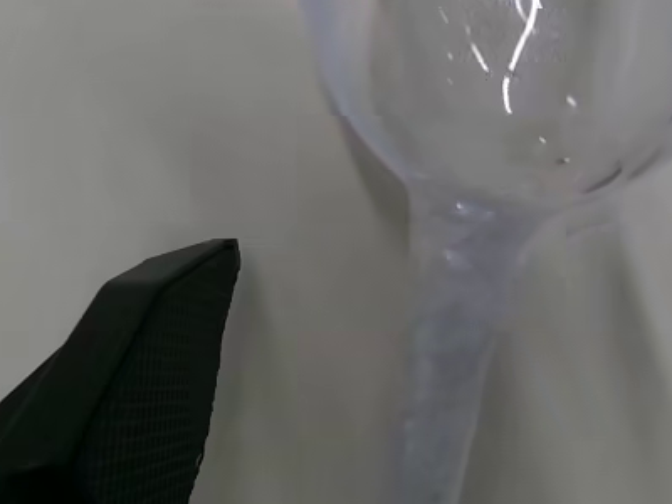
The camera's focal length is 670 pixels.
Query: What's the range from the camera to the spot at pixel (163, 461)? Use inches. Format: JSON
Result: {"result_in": 3.0}
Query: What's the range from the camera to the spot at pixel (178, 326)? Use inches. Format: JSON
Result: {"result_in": 3.2}
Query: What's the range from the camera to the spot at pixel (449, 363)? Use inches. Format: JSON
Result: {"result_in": 3.7}
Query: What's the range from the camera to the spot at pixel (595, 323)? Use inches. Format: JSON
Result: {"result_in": 4.5}
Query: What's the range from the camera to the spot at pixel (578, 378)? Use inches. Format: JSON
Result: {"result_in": 4.4}
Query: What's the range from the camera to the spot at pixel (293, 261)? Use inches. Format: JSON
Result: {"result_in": 4.3}
